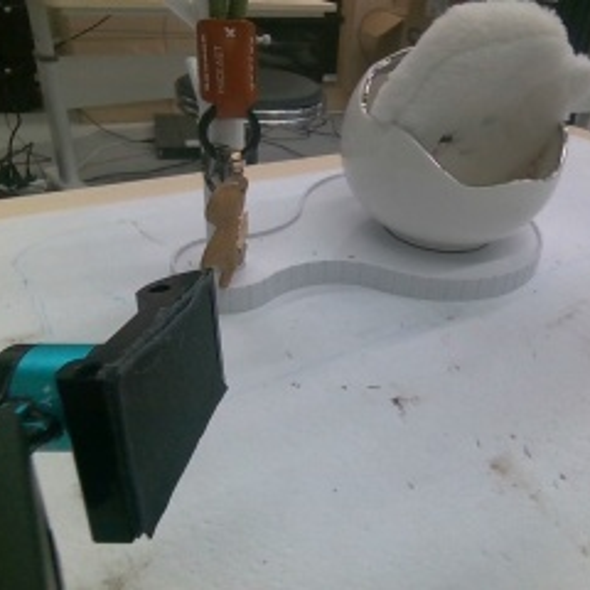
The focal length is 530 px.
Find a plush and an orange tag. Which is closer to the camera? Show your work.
Plush: pixel (480, 89), depth ≈ 26.8 cm
Orange tag: pixel (224, 35), depth ≈ 21.7 cm
Compare the depths: 21.7 < 26.8
Closer: orange tag
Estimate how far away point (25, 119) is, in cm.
215.2
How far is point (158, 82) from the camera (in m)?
1.683
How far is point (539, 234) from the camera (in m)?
0.378
